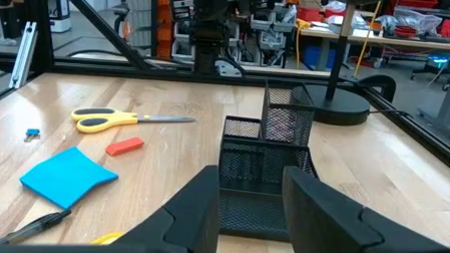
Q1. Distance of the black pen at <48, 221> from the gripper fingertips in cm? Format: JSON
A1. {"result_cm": 26.5}

